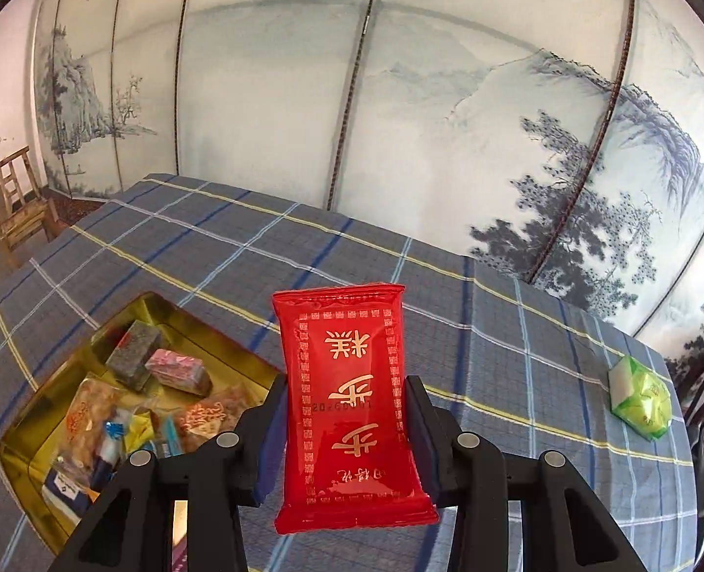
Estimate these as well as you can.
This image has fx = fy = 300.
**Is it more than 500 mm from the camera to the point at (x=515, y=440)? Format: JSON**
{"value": false}

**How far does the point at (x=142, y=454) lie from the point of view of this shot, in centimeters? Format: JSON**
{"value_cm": 5.9}

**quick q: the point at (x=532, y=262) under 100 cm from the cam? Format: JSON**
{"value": true}

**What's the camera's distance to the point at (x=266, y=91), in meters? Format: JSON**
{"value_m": 0.559}

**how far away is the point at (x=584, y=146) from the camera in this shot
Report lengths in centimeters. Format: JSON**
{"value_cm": 41.3}

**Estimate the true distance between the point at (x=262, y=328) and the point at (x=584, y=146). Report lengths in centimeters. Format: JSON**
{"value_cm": 64.6}

